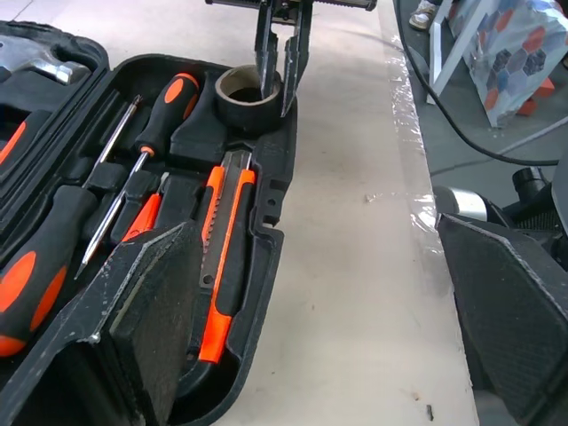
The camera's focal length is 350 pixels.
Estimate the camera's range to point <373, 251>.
Close to 8.6 inches.
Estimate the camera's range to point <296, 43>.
Close to 9.0 inches.
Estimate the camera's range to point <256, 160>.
Close to 8.9 inches.
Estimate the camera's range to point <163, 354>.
Close to 2.7 inches.
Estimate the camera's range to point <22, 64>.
Close to 9.9 inches.
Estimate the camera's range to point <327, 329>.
Close to 7.3 inches.
